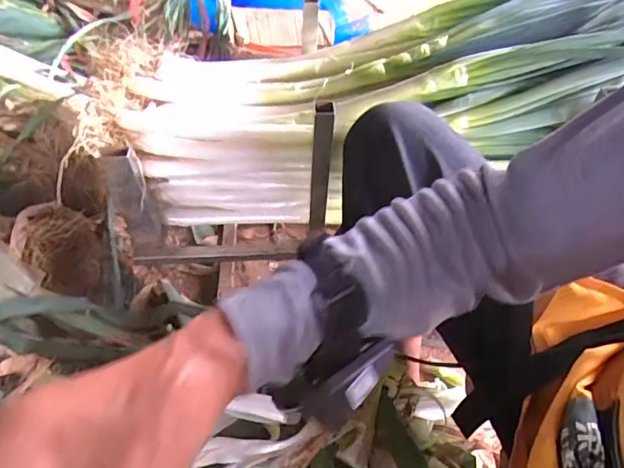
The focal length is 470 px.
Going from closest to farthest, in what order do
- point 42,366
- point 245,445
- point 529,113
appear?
1. point 245,445
2. point 529,113
3. point 42,366

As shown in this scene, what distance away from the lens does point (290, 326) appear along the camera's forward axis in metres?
0.259

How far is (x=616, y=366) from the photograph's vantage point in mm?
366

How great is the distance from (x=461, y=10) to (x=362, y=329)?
0.647m

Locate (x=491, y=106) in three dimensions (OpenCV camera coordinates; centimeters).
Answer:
(23.0, -16.3, 58.3)

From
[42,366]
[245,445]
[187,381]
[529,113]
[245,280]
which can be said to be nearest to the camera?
[187,381]

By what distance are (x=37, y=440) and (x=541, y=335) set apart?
40.6 centimetres

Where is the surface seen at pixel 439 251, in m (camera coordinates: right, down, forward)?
(0.084, 0.011, 0.301)

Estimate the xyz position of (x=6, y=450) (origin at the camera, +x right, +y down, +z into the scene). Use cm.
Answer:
(-11.1, 7.9, 18.0)

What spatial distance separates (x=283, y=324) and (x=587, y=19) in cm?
59.6

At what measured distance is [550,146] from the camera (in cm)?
28.7

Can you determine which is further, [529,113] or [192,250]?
[192,250]

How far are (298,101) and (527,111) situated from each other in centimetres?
32.1

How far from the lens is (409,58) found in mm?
668

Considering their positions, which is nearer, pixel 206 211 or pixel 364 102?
pixel 364 102

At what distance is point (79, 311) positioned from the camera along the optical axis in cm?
66.3

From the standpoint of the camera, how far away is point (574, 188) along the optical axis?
0.881ft

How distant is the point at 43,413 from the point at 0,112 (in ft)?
2.648

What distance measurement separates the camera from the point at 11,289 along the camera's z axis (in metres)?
0.700

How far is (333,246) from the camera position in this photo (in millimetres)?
301

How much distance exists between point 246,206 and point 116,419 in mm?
556

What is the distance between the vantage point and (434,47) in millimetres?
656
